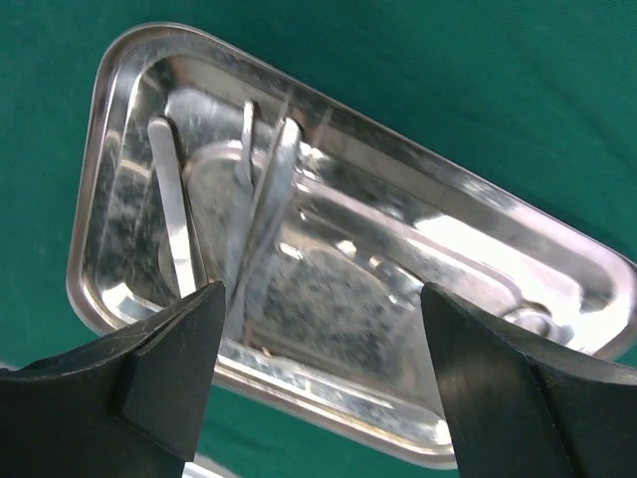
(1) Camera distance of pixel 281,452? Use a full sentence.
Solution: The estimated depth of pixel 281,452 from the camera is 25.7cm.
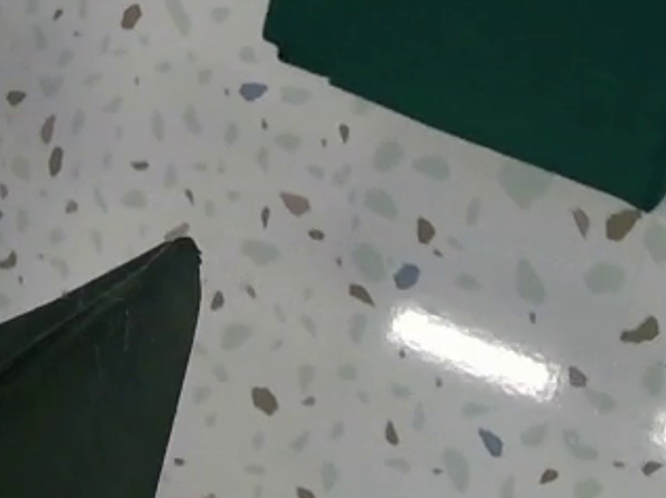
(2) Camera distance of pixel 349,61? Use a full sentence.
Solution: The estimated depth of pixel 349,61 from the camera is 43.9cm.
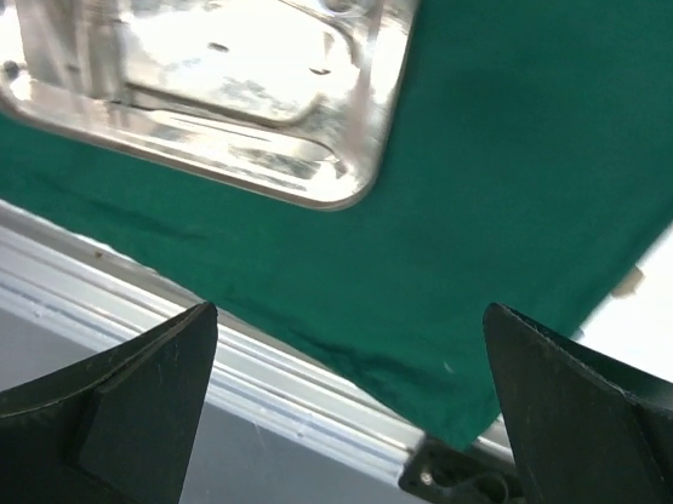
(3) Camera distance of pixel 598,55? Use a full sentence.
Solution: The estimated depth of pixel 598,55 from the camera is 19.5cm.
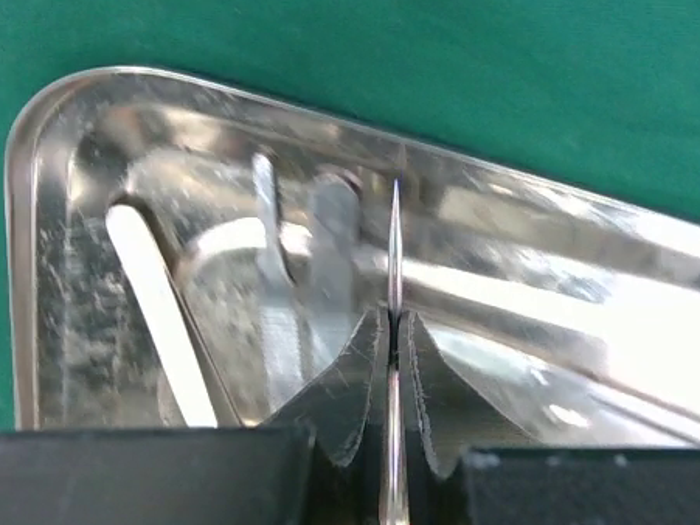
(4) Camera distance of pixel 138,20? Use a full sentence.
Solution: The estimated depth of pixel 138,20 from the camera is 13.4cm.
